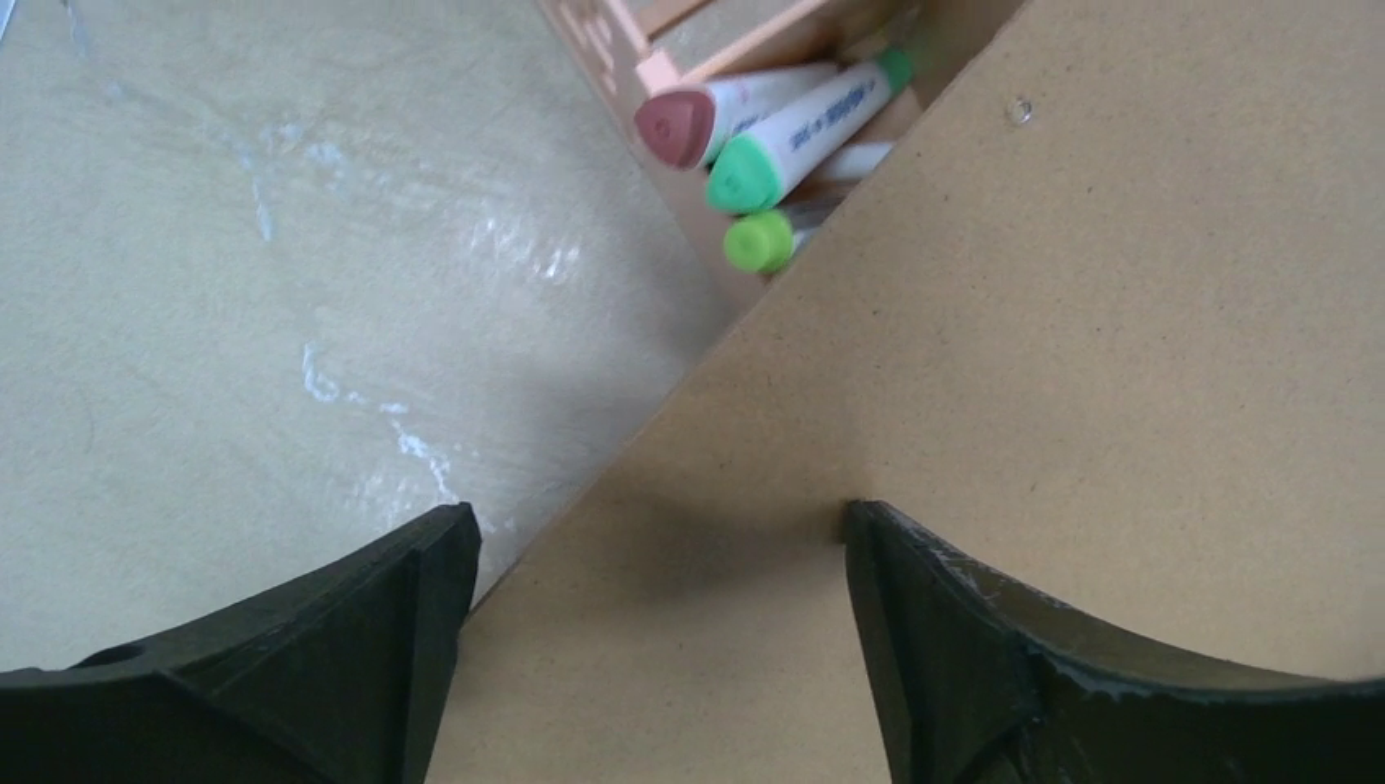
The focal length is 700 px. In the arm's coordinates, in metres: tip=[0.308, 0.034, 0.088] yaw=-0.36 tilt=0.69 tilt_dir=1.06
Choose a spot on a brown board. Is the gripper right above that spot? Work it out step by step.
Brown board: pixel (1060, 350)
Spot straight below the gripper: (666, 517)
Offset right in the picture ~ 0.082 m
Offset up in the picture ~ 0.036 m
Picture right, in the arm's axes = (cos(yaw), sin(yaw)) = (cos(-0.36), sin(-0.36)) = (0.936, -0.352)
Picture up, in the arm's axes = (-sin(yaw), cos(yaw)) = (0.352, 0.936)
Move = offset right * picture right + offset up * picture up = 0.082 * (0.936, -0.352) + 0.036 * (0.352, 0.936) = (0.089, 0.005) m
New position = tip + move = (0.308, 0.034) + (0.089, 0.005) = (0.397, 0.039) m
Distance to move = sqrt(0.089**2 + 0.005**2) = 0.089 m
Lined up (within 0.02 m)? 0.089 >= 0.02, so no
